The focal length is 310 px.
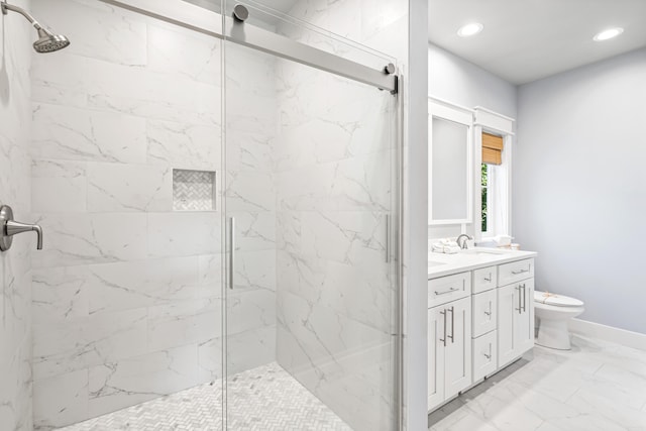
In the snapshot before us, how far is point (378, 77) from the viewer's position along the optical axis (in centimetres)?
146

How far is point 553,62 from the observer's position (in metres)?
3.04

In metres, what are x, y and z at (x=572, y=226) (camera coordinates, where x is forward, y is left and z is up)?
(3.19, -2.53, -0.11)

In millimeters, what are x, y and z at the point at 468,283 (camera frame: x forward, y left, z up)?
(1976, -915, -424)

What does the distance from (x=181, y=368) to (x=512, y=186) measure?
3663 millimetres

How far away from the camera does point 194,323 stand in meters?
2.09

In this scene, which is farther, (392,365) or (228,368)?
(392,365)

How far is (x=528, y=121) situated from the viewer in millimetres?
3494

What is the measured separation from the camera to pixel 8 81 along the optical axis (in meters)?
1.27

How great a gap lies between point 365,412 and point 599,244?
117 inches

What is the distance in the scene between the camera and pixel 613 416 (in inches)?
74.4

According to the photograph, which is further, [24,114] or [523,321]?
[523,321]

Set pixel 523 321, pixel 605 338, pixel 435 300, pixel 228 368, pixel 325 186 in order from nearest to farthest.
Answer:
pixel 228 368 < pixel 325 186 < pixel 435 300 < pixel 523 321 < pixel 605 338

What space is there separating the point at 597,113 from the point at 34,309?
4.61 metres

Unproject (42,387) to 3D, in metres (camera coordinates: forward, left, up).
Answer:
(1.66, 1.48, -0.91)

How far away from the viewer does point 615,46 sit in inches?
109

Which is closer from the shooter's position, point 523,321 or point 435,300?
point 435,300

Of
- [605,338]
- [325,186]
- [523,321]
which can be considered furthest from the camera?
[605,338]

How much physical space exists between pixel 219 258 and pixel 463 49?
106 inches

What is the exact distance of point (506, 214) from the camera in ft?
11.6

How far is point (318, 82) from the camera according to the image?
4.51 feet

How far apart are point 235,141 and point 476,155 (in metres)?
2.57

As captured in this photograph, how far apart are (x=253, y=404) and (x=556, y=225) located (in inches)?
137
